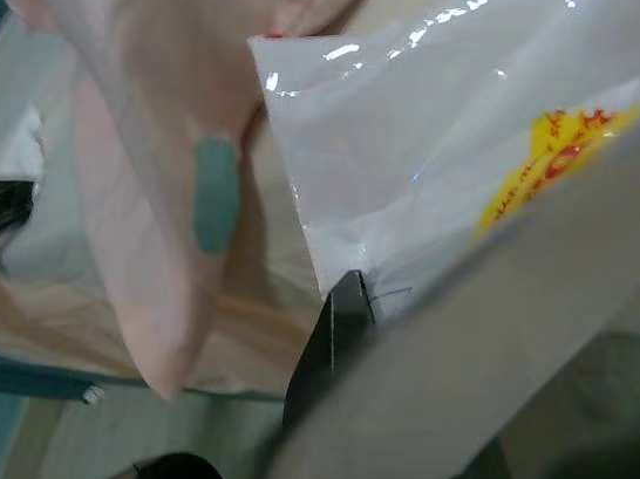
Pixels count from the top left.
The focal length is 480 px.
The point at (431, 368) — depth, in cm? No need to be exact.
Answer: 8 centimeters.
please estimate depth for the point at (54, 412)
Report lengths in cm. No need to be exact.
Answer: Approximately 95 centimeters.
Depth reading at the point at (381, 196), in cm? No need to be exact.
Answer: The camera is 11 centimeters from the point at (381, 196).
How far off is the point at (352, 189) from whoever took this picture, in cm? No need to be exact.
Answer: Its depth is about 11 centimeters.
